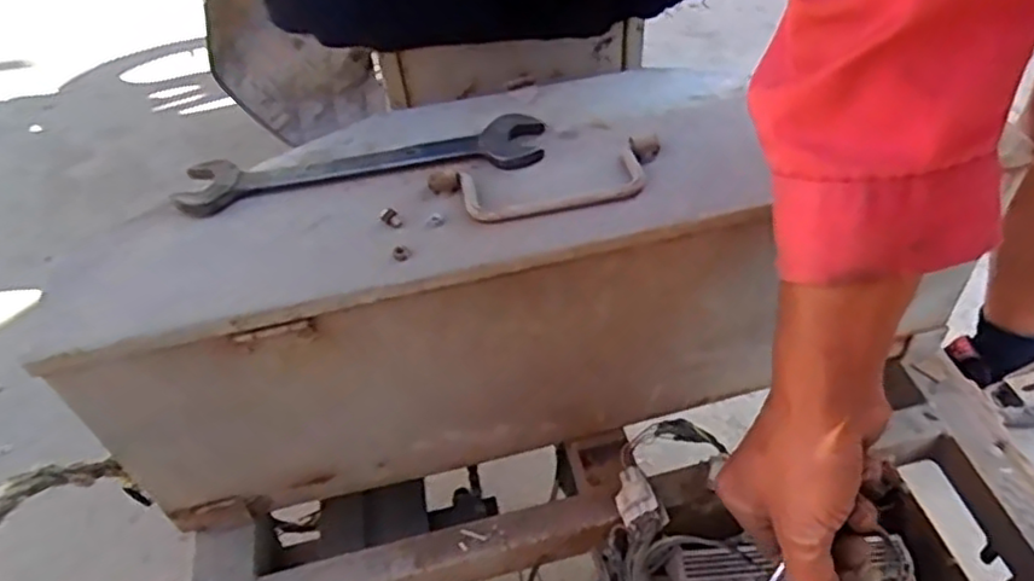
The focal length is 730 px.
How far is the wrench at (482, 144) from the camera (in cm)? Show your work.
Edge pixels: (174, 205), (542, 149)
Physical size parallel to the image plane ≈ 22.3 cm
Size in the image = √((542 - 174)² + (205 - 149)²) = 372 px
Distance from the camera = focal length × physical size / size in the image = 730 × 22.3 / 372 = 43.8 cm
